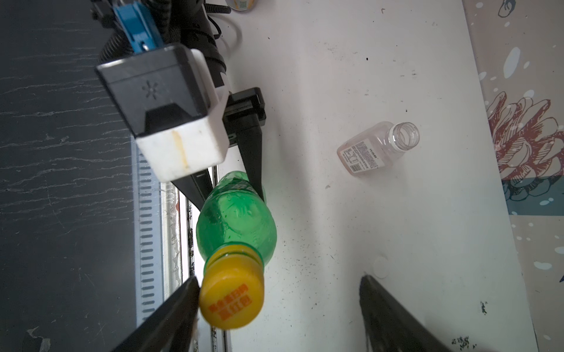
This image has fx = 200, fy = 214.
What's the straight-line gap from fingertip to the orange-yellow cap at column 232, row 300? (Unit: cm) 2.3
